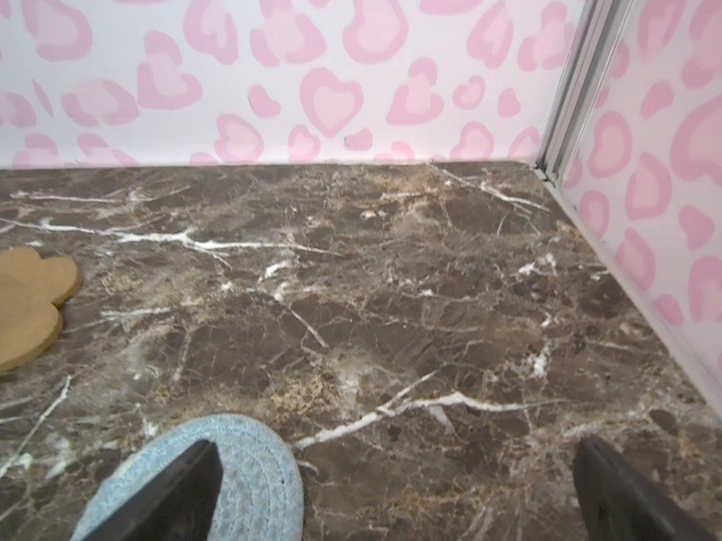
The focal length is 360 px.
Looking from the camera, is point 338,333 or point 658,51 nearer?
point 338,333

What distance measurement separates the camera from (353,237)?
341 mm

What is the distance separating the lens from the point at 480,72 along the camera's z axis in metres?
0.41

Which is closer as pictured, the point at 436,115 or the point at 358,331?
the point at 358,331

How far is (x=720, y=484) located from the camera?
192 mm

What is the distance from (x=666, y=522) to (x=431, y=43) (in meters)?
0.43

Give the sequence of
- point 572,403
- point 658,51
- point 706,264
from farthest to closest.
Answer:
point 658,51 → point 706,264 → point 572,403

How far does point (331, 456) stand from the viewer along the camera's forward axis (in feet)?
0.69

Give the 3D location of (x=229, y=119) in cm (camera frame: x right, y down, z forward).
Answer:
(-15.3, -16.8, 43.9)

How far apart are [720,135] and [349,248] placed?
324 mm

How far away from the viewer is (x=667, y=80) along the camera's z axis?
1.021 feet

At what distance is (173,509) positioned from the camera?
0.08m

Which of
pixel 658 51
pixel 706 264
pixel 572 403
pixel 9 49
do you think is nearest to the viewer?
pixel 572 403

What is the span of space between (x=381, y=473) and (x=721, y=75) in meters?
0.38

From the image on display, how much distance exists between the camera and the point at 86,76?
1.323 feet

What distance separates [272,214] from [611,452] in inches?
13.05

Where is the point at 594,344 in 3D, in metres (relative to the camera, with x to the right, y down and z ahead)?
(0.173, 0.051, 0.256)

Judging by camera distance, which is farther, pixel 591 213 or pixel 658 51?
pixel 591 213

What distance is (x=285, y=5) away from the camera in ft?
1.20

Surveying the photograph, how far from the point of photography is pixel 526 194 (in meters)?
0.39

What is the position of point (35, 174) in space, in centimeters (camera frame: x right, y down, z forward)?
(-34.2, -9.7, 41.6)

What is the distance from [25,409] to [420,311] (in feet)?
0.82

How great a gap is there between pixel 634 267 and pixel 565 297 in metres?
0.15
